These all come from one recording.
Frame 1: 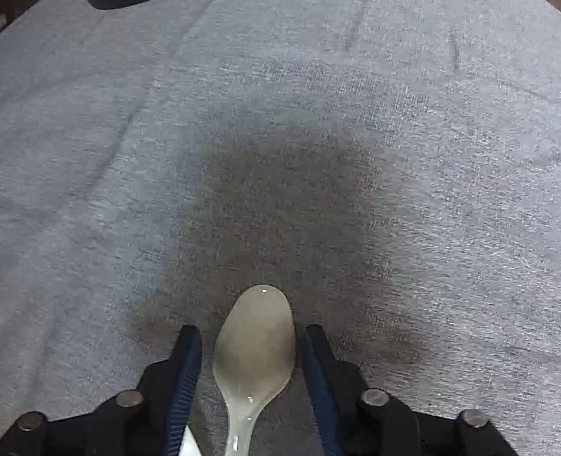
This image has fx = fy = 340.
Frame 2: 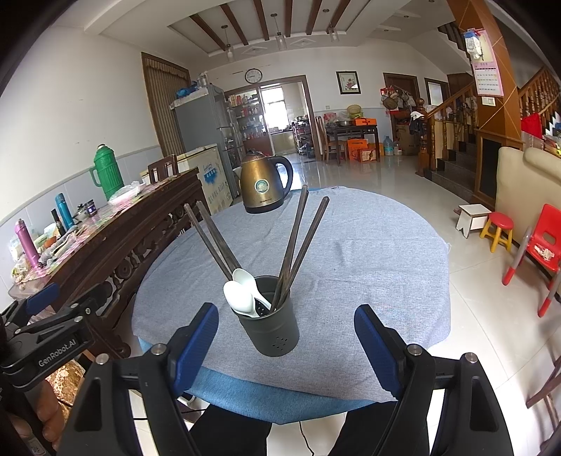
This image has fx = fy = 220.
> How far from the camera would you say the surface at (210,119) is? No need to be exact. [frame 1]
16 cm
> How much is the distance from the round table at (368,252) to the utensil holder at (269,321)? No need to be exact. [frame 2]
31 cm
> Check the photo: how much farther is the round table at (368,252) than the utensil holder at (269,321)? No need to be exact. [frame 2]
22 cm
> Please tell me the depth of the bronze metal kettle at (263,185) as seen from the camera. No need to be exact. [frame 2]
75 cm
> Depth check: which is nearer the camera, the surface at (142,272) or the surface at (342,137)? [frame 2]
the surface at (142,272)
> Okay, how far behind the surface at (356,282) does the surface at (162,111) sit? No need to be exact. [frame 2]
174 cm
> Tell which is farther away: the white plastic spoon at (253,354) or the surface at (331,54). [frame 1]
the surface at (331,54)
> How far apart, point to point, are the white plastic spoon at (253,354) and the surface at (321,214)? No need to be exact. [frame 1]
6 cm
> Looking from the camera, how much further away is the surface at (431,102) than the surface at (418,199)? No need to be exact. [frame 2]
148 cm
